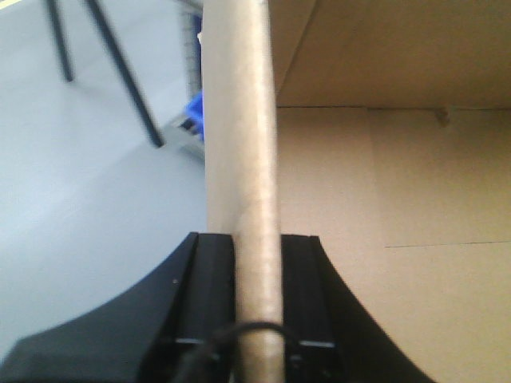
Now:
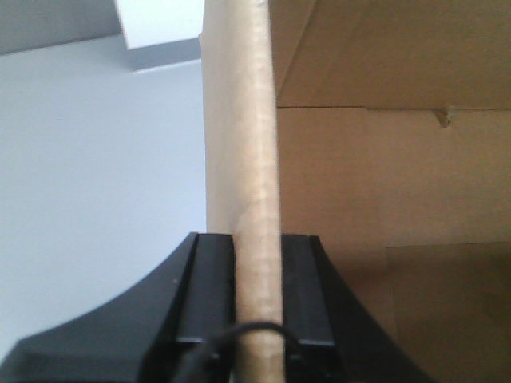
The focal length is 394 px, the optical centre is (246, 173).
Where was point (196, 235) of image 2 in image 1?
on the gripper
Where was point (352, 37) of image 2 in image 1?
[351, 39]
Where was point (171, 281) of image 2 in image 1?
on the gripper
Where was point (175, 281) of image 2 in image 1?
on the gripper
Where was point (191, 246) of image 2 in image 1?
on the gripper
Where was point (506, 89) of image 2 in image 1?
[504, 91]
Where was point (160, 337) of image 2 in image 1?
on the gripper
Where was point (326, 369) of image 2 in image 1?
on the gripper
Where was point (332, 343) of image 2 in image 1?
on the gripper
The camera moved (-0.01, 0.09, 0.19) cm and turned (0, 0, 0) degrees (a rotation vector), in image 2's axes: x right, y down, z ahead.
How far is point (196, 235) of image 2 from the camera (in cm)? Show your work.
In image 1: it moves with the camera, so can't triangulate
Depth ~ 10.9 cm
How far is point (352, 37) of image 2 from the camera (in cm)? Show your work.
In image 1: (351, 39)
Lens distortion: small
Corrected for the turn = (351, 39) rotated by (0, 0, 0) degrees = (351, 39)
Parallax in y = 39 - 37 = 2 px, too small to triangulate
Depth ~ 26.2 cm
